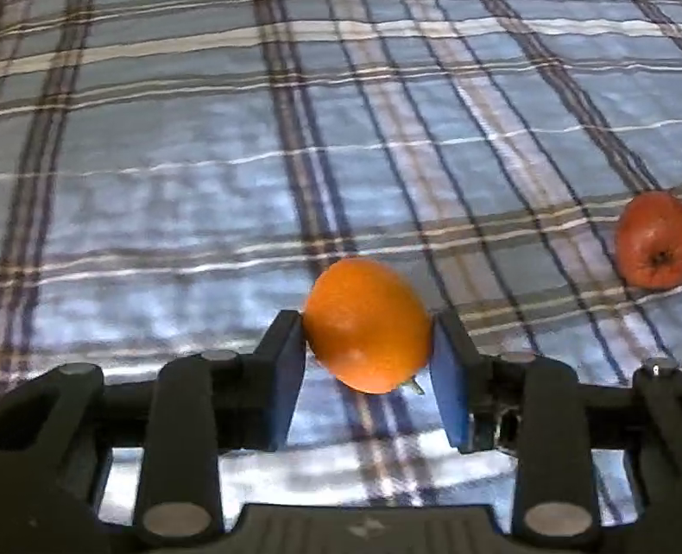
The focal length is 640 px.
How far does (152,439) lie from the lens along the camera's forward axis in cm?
8.3

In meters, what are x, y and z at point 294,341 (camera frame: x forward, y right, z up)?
(0.138, -0.010, -0.014)

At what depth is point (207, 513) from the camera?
69 millimetres

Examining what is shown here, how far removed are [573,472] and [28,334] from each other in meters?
0.165

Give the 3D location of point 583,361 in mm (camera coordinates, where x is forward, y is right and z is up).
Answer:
(182, 71, -27)

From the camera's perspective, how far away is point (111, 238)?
8.24 inches

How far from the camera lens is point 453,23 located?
1.022 ft

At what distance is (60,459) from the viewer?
7.3 cm

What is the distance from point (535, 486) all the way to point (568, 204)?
0.559 ft

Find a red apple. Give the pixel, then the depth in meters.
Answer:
[656,238], 0.186 meters

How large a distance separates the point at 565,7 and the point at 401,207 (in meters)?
0.199

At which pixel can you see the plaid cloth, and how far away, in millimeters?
(198, 172), 232 millimeters

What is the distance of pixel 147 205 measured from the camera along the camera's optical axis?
0.220 m

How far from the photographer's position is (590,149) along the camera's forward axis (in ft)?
0.800

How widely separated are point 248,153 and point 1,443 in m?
0.176

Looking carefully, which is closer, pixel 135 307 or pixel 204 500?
pixel 204 500

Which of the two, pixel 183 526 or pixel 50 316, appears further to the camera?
pixel 50 316

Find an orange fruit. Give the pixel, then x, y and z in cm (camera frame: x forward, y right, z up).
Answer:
(369,324), at (14.4, 0.6, -1.1)

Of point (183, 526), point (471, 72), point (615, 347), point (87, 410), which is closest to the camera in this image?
point (183, 526)

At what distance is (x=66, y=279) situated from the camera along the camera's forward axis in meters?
0.197
